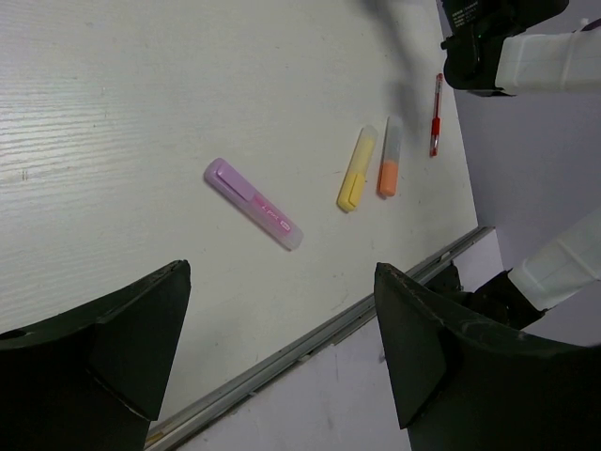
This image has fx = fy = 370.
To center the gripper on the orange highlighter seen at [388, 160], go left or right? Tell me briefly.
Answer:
Right, as far as I can tell.
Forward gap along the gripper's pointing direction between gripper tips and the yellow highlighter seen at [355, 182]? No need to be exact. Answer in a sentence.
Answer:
That'd be 23 centimetres.
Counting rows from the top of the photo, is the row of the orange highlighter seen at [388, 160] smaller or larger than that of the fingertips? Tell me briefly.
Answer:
The row number is smaller for the orange highlighter seen at [388, 160].
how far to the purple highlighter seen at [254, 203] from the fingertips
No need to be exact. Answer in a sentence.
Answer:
The purple highlighter seen at [254, 203] is 19 centimetres away.
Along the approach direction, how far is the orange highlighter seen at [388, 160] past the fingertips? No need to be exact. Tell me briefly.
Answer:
About 29 centimetres.
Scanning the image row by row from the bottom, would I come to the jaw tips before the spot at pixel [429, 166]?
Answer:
Yes.
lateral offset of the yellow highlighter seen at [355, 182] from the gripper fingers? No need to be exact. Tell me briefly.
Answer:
8 centimetres right, roughly.
